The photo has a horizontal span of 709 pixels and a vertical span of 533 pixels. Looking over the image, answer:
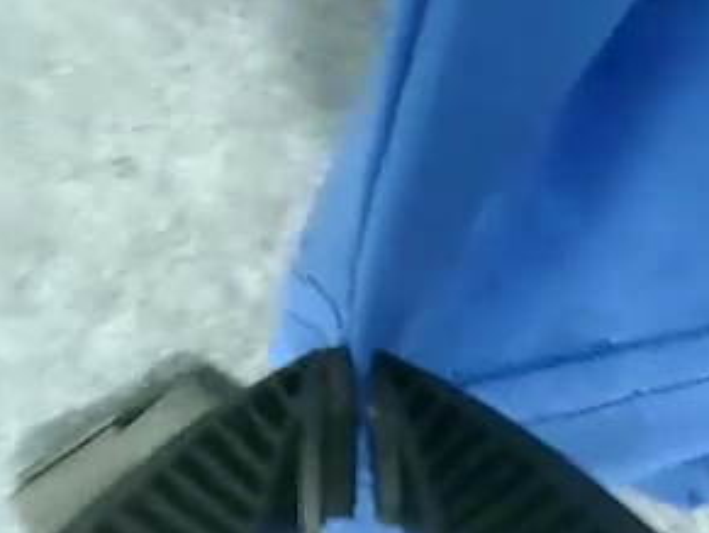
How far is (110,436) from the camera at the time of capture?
28.2cm

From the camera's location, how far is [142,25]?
0.807 feet

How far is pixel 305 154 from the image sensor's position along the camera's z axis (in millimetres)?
246

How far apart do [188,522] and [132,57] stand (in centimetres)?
16.6

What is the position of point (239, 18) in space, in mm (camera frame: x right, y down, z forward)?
(-25, -54, 238)

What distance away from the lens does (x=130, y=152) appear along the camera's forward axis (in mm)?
259

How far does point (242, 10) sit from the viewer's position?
0.237m

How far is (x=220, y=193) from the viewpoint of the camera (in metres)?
0.256

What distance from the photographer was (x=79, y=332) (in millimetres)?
283

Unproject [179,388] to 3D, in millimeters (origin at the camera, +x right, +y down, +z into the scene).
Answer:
(-42, 29, 268)

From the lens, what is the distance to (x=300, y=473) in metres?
0.120

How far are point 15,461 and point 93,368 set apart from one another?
42 millimetres

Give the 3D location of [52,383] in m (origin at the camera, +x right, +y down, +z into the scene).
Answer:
(-0.078, 0.030, 0.292)

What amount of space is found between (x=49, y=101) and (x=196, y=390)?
0.251 ft

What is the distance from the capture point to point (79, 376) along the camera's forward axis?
288mm

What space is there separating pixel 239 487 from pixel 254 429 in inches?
0.40

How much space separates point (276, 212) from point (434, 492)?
151mm

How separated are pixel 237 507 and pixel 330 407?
0.85 inches
